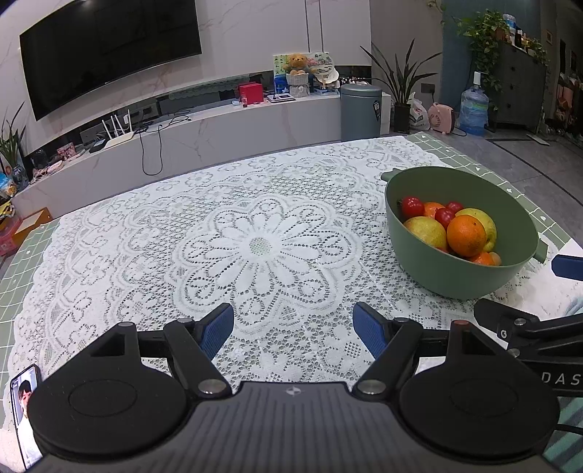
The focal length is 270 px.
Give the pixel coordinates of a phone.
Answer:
[24,411]

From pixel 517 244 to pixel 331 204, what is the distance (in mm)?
282

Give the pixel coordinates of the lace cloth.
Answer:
(255, 226)

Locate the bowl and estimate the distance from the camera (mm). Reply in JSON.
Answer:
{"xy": [452, 269], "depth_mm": 213}

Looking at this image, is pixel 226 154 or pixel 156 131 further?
pixel 226 154

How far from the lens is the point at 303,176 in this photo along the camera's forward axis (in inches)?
19.56

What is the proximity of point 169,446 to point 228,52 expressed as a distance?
1855mm

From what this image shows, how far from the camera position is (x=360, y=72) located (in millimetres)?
1696

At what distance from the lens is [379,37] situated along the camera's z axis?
1.51 m

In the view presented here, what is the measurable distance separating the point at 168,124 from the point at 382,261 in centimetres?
154.6

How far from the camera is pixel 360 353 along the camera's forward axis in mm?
234

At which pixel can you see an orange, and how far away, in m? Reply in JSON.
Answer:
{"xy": [467, 235], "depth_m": 0.241}

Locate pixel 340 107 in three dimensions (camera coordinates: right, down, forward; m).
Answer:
(0.292, -0.826, 1.488)

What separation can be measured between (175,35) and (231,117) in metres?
0.65

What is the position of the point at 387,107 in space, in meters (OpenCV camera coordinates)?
(0.658, -0.946, 1.647)

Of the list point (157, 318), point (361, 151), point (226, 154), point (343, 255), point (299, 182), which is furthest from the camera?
point (226, 154)

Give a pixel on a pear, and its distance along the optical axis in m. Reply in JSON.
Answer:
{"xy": [426, 230], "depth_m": 0.265}

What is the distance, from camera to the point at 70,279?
33.2 cm

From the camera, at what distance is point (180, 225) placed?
41.3 cm

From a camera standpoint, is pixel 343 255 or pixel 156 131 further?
pixel 156 131

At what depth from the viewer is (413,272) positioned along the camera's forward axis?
0.26m

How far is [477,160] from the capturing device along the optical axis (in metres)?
1.48
